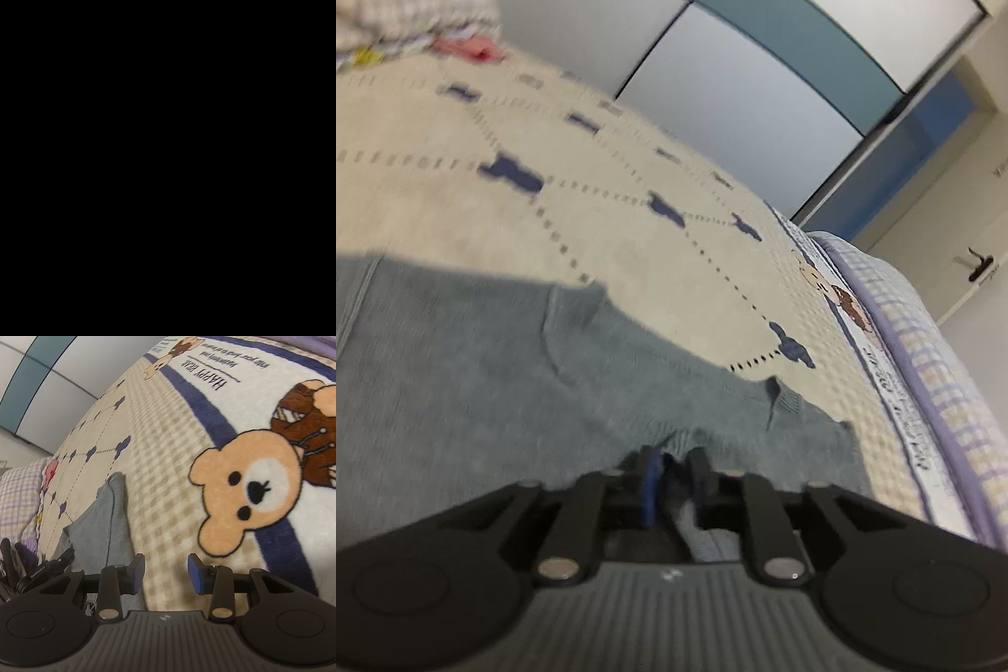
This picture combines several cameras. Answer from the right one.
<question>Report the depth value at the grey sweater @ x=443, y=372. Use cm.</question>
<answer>Its depth is about 12.5 centimetres.</answer>
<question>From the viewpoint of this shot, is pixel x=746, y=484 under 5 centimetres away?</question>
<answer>No</answer>
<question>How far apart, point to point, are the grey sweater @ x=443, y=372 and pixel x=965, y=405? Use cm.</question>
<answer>That's roughly 79.7 centimetres.</answer>
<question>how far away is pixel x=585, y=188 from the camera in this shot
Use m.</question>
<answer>Somewhere near 0.347 metres.</answer>
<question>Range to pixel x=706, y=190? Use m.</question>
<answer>Somewhere near 0.641 metres.</answer>
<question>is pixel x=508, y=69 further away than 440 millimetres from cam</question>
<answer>Yes</answer>
